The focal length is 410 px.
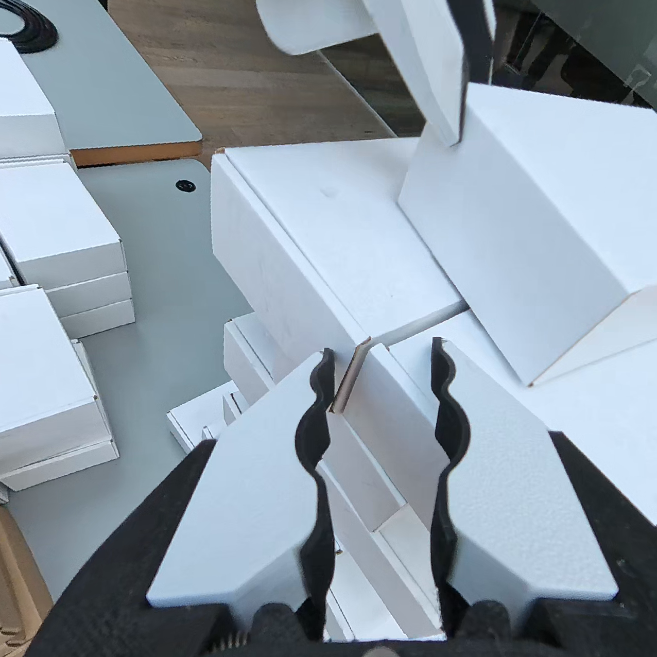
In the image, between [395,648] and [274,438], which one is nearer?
[395,648]

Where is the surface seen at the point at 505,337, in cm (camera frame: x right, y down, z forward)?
(6.6, 0.4, 14.7)

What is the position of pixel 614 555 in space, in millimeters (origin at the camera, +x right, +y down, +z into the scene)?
(46, 37, 57)

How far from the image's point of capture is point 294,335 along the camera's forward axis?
0.18 m

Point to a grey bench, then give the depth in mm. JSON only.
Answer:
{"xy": [150, 233], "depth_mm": 805}

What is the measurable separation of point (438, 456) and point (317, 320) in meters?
0.07

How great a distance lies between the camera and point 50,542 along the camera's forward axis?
0.49 metres

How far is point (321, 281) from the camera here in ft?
0.51

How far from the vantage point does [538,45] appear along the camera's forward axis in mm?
2067

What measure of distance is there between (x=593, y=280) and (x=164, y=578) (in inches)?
5.02

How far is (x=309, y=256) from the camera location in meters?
0.16

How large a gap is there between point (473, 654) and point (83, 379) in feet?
1.57

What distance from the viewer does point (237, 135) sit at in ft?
7.74

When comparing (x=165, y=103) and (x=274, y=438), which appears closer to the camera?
(x=274, y=438)

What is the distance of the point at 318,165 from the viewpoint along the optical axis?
0.640ft

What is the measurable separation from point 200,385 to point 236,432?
1.887 ft

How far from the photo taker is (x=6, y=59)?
63.2 centimetres
